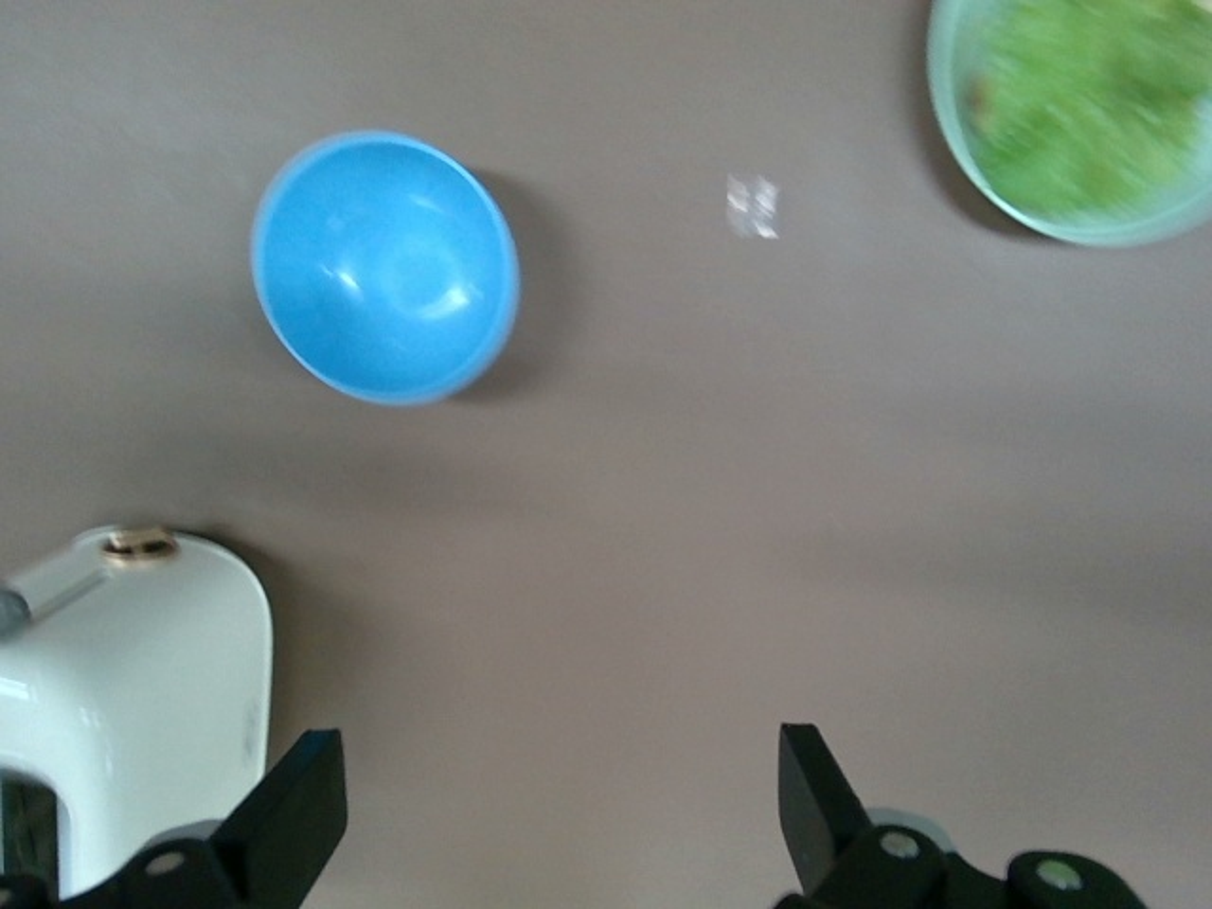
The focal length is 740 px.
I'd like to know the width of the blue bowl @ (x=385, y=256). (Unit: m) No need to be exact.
0.14 metres
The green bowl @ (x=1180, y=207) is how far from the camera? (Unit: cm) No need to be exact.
39 centimetres
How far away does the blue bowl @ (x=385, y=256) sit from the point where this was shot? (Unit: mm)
424 millimetres
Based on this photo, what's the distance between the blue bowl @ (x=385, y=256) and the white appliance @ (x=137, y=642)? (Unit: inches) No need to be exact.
10 inches
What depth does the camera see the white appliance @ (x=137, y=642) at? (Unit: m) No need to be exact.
0.37 metres
